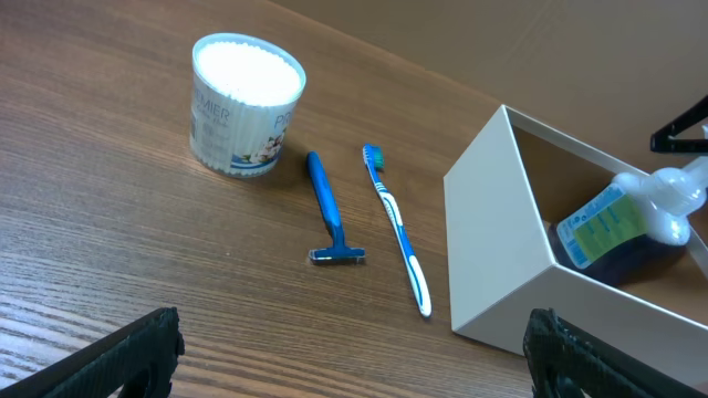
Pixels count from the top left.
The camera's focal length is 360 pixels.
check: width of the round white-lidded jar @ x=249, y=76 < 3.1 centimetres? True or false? false
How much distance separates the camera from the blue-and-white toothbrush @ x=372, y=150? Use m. around 0.369 metres
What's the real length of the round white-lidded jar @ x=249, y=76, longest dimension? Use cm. around 10.8 centimetres
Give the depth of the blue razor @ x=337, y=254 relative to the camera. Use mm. around 268 millimetres
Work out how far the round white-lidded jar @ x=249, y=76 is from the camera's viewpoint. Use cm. around 25.2 centimetres
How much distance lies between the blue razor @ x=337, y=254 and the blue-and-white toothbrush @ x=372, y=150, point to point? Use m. around 0.139 metres
